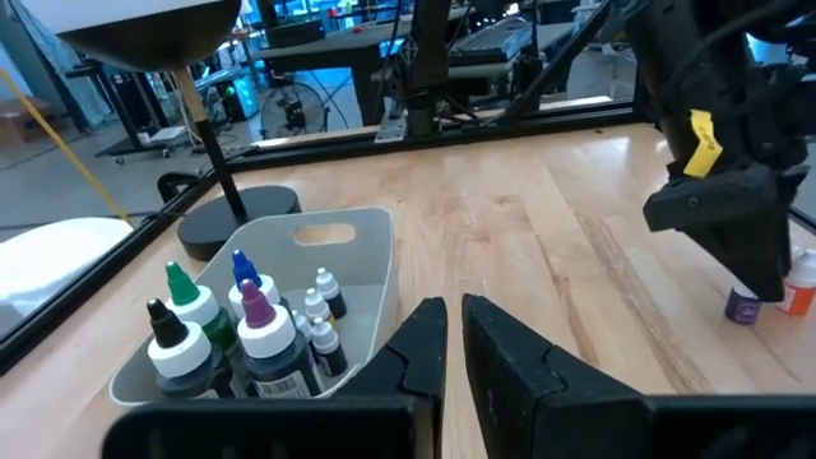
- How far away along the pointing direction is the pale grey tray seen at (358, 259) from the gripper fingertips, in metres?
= 0.251
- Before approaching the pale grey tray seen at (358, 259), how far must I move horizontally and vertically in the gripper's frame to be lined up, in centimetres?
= left: 5.9; down: 9.5
